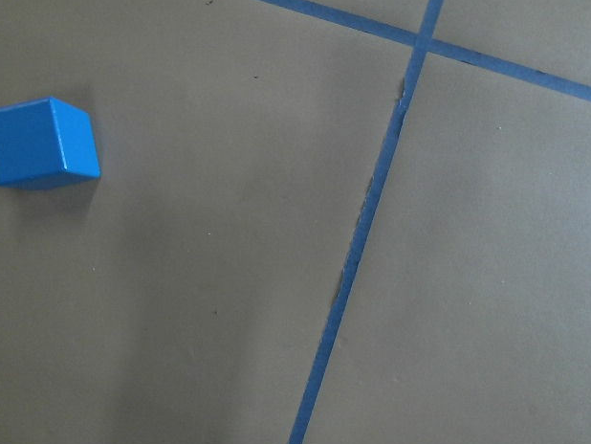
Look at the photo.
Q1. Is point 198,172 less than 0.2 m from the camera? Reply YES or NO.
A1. NO.

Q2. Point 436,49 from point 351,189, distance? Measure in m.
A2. 0.119

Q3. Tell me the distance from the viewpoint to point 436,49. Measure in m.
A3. 0.320

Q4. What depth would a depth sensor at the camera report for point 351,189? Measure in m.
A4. 0.324

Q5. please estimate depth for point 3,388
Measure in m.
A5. 0.334

